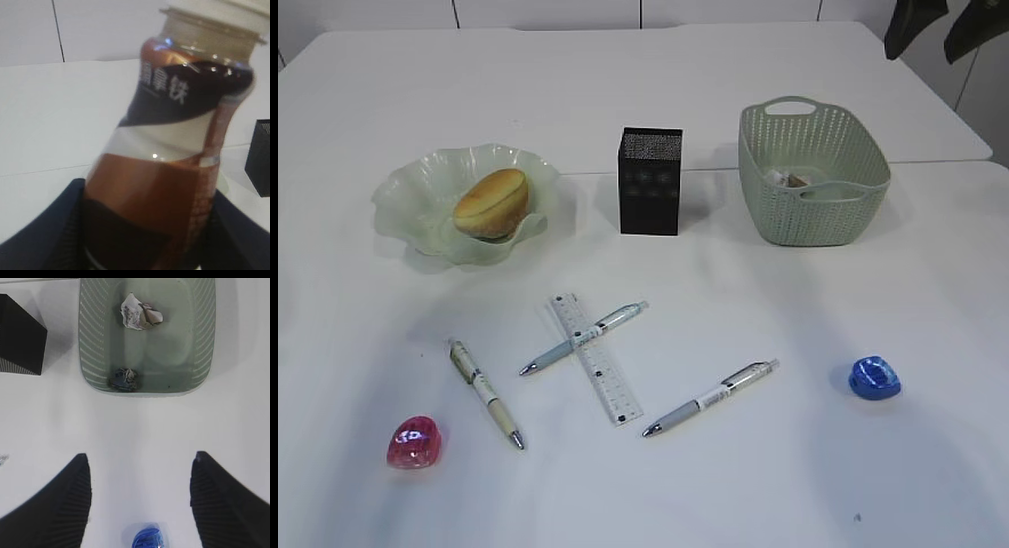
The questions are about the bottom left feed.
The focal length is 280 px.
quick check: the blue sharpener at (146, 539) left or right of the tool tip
right
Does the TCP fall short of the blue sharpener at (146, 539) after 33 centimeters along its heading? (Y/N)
N
